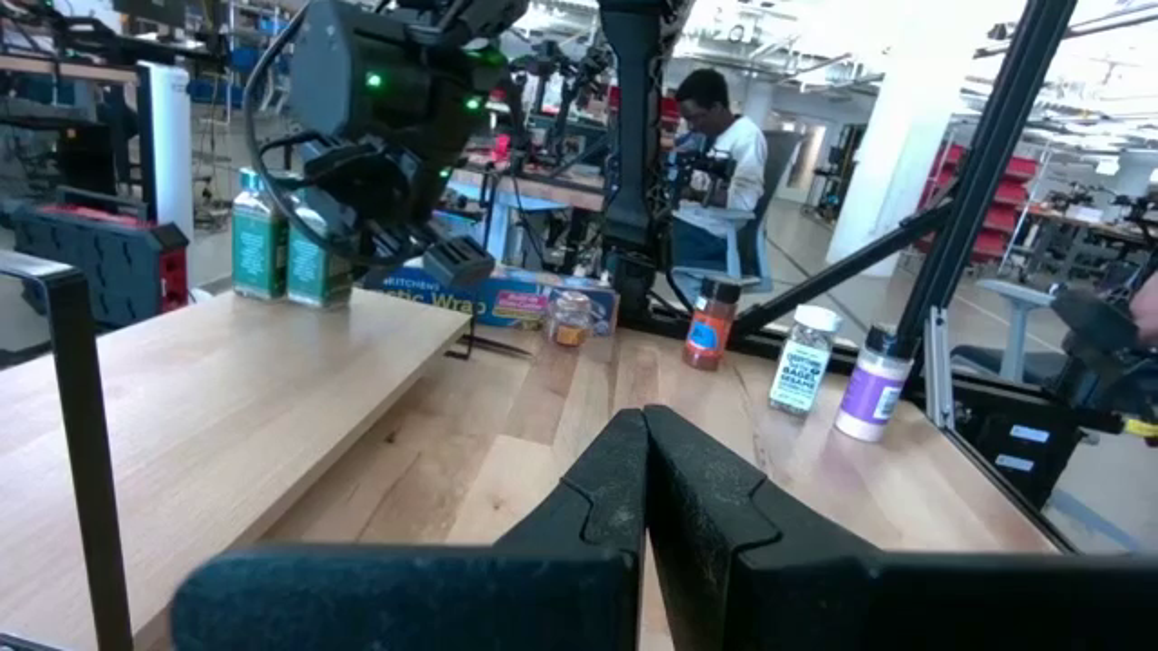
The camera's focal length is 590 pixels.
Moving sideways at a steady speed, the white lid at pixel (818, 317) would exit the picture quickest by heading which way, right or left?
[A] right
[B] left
[A] right
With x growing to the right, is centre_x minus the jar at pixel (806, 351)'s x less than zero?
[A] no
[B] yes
[B] yes
